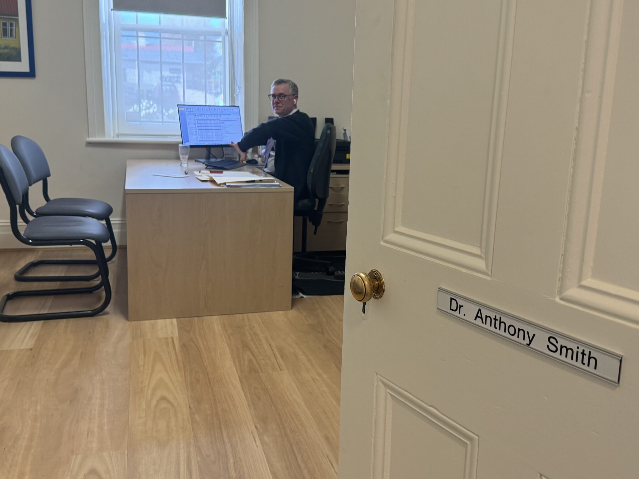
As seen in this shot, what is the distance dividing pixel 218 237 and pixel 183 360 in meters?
0.70

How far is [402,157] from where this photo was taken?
0.82 metres

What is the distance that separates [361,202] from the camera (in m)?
0.91

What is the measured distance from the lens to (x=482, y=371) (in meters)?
0.73

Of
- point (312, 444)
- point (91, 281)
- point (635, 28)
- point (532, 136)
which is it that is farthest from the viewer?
point (91, 281)

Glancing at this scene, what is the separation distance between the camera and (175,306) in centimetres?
288

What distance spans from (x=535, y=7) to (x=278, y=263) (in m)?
2.48

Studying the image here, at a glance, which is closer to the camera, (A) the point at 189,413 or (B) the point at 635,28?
(B) the point at 635,28

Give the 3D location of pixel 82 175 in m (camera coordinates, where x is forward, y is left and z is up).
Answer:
(4.07, 1.74, 0.47)

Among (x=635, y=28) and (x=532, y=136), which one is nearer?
(x=635, y=28)

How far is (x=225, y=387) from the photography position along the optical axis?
2200 millimetres

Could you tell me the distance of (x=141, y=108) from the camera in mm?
4174

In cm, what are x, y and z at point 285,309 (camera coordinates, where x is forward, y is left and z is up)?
(308, 19, -38)

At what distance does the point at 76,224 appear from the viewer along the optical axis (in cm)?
292

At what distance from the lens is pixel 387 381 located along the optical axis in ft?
2.97

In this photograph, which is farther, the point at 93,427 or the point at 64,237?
the point at 64,237

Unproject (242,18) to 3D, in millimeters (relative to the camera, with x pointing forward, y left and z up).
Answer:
(4104, 574, 1645)

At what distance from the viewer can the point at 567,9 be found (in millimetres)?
570

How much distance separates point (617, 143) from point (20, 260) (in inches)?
159

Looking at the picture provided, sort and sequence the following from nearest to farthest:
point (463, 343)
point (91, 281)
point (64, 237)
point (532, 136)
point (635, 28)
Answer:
point (635, 28) < point (532, 136) < point (463, 343) < point (64, 237) < point (91, 281)

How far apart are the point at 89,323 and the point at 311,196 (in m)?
1.51

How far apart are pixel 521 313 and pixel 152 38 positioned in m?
4.05

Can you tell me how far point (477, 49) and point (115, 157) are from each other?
383cm
